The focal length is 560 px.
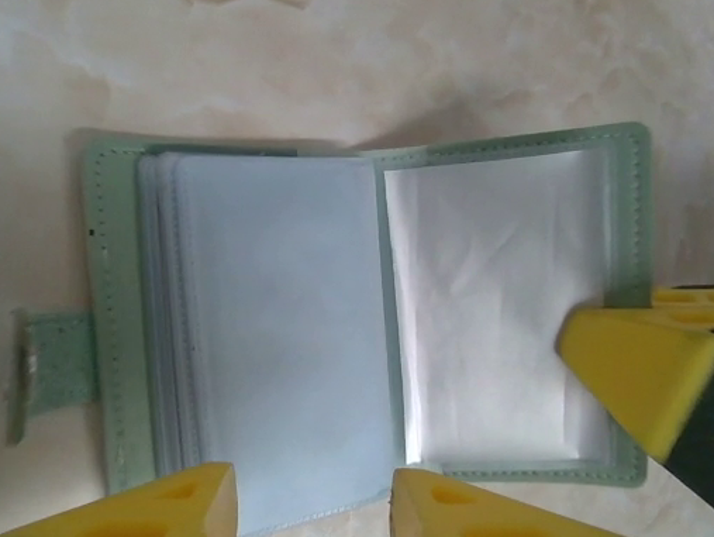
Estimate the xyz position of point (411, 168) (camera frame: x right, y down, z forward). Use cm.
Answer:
(1.6, -3.0, 16.8)

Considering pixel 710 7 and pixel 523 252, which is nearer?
pixel 523 252

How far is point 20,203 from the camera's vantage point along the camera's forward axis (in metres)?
0.122

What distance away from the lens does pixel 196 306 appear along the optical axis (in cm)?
13.5

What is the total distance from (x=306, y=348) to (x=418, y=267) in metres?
0.043

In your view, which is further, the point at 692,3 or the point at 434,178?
the point at 692,3

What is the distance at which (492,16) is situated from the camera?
0.209 metres

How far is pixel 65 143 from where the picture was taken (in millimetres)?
128

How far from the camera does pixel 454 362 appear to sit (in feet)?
0.558

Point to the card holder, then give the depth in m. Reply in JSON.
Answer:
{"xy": [376, 315], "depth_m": 0.165}

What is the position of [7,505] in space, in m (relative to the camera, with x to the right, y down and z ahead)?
(-0.079, 0.054, 0.116)

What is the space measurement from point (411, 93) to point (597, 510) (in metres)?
0.182

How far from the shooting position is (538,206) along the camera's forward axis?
6.27 inches

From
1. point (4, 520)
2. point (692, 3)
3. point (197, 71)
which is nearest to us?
point (4, 520)

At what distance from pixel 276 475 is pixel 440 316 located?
66mm

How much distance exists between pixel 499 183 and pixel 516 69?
0.249ft

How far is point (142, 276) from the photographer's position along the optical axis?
129 millimetres

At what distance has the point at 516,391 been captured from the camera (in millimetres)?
167
